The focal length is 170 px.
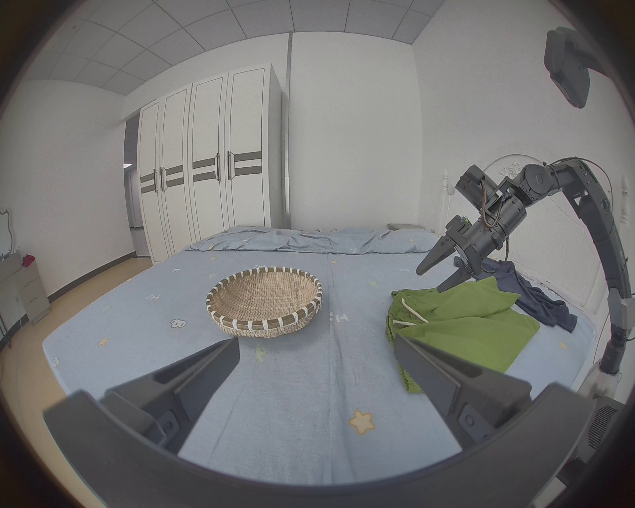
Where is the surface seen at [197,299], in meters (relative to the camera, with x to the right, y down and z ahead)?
(-0.370, 0.141, 0.456)

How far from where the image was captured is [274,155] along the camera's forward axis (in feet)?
4.640

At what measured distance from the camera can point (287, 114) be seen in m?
1.511

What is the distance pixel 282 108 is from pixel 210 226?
4.732 ft

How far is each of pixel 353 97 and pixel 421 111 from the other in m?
0.804

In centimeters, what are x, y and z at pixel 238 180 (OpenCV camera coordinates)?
(-65.4, -61.3, 128.3)

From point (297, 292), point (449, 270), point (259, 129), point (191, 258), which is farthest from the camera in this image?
point (259, 129)

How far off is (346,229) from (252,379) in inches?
40.26

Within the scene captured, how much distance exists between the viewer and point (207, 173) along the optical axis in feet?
4.110

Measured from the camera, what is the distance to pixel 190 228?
4.619 ft

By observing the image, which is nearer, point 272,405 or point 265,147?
point 272,405

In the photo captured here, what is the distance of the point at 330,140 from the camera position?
1631 millimetres

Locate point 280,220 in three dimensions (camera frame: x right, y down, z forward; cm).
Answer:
(-38.3, -36.0, 176.7)

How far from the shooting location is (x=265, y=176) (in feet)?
4.206

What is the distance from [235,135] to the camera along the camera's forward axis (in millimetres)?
1160

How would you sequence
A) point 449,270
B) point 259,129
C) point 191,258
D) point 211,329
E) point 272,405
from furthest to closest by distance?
point 259,129 > point 191,258 > point 449,270 > point 211,329 > point 272,405

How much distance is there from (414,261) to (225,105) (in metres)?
1.830

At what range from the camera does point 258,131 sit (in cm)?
116.0

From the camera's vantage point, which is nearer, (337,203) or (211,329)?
(211,329)

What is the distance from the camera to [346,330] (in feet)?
1.199

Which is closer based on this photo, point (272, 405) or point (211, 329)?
point (272, 405)

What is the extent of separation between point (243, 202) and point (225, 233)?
0.367 m

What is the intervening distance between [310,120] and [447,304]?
6.589 ft
